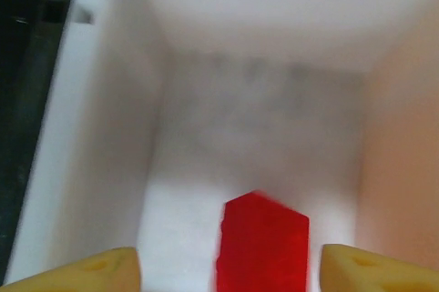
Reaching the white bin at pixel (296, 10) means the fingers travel 0.02 meters to the right, 0.06 meters up and 0.06 meters forward.
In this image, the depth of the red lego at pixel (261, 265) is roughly 0.12 meters.
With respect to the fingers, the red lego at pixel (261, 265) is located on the right.
